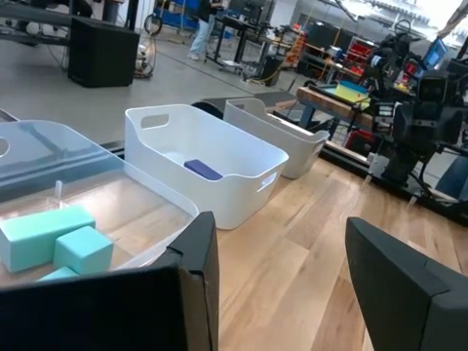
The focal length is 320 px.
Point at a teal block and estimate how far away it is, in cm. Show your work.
Location: (27, 233)
Opposite edges: (38, 212), (52, 260)
Size in pixels = √((52 - 38)² + (260 - 212)²) = 50 px
Real size ≈ 4.0 cm
Distance = focal length · real size / size in pixels = 320 · 4.0 / 50 = 25.6 cm
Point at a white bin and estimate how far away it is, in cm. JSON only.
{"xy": [194, 136], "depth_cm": 50.8}
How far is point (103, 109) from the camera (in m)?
2.792
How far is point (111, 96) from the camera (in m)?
3.117
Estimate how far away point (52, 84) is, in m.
2.874
